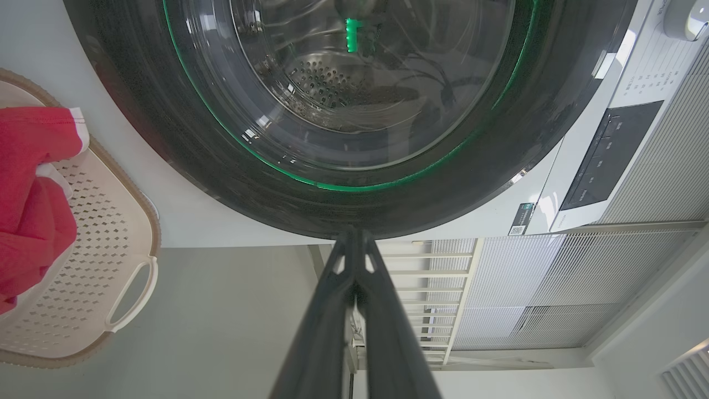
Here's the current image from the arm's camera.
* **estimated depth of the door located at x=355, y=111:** 347 mm.
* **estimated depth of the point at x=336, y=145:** 361 mm.
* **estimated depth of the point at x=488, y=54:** 272 mm.
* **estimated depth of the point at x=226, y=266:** 881 mm.
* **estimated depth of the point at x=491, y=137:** 308 mm.
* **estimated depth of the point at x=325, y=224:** 390 mm.
